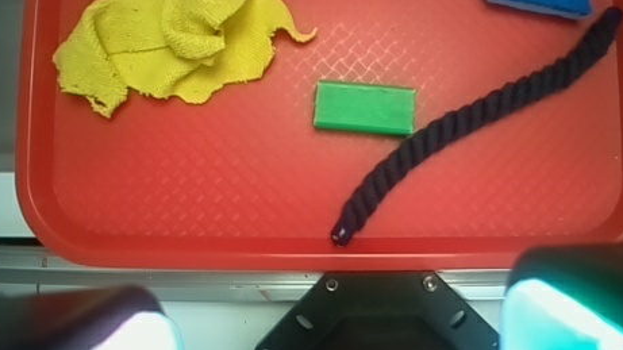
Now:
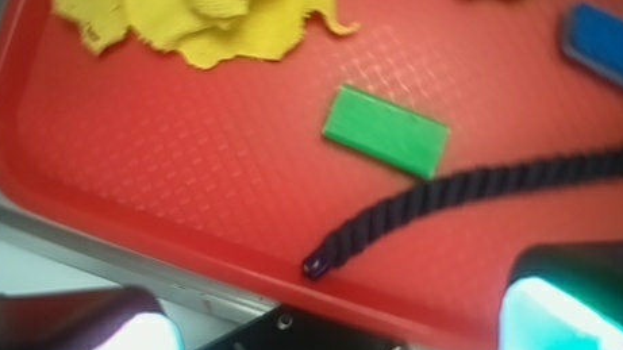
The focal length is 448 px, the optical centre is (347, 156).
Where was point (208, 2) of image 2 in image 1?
[191, 47]
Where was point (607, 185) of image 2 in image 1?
[555, 97]
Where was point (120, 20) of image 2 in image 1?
[120, 84]
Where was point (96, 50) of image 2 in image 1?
[106, 115]
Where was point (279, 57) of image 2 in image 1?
[259, 75]
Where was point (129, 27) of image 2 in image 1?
[128, 88]
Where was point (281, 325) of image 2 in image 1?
[330, 289]
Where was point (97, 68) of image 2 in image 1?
[111, 129]
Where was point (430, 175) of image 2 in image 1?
[410, 131]
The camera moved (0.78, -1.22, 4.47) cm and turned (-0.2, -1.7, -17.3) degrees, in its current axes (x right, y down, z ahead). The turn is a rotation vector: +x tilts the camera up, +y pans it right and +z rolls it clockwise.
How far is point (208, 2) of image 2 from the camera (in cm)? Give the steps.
In image 1: (191, 47)
Lens distortion: small
Corrected for the turn = (191, 47) rotated by (0.2, 1.7, 17.3) degrees = (245, 7)
Disparity in x = 245 - 208 = 37 px
Pixels from centre = 245 - 347 = -102 px
Depth = (focal length * move right - pixels from centre * move ahead) / disparity = (448 * 0.78 - (-102) * 4.47) / 37 = (349.44 - (-455.94)) / 37 = 805.38 / 37 = 21.8 cm
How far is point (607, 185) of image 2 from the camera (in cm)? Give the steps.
In image 1: (555, 97)
Lens distortion: too large to triangulate
Depth ≈ 23.9 cm
